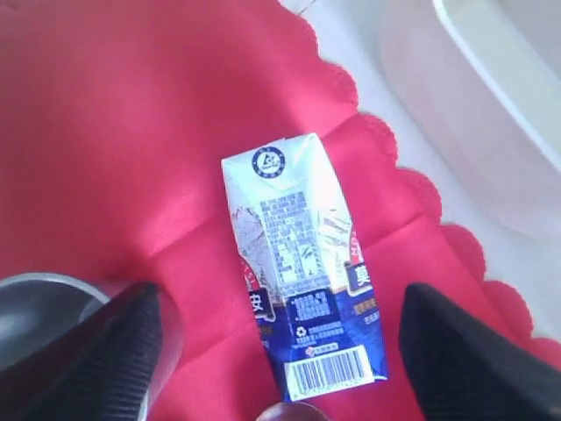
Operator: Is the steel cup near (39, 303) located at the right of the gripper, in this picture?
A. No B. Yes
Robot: A
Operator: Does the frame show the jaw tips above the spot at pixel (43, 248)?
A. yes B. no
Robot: B
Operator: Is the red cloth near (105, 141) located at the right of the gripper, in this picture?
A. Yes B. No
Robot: B
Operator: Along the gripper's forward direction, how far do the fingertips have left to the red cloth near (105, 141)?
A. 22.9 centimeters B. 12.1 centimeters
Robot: B
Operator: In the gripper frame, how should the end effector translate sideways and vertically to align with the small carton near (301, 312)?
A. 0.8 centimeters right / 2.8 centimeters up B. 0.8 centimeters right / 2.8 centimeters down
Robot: B
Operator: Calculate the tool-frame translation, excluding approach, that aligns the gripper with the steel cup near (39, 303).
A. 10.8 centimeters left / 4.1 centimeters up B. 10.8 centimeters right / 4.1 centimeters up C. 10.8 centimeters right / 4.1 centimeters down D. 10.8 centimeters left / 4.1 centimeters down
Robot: D
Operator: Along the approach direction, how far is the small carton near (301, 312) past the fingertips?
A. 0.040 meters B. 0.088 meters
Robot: A
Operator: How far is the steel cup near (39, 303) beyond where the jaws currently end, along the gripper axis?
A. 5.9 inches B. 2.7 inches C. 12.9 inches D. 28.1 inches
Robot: B
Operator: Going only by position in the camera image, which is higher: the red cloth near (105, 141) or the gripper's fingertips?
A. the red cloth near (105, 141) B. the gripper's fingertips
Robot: A
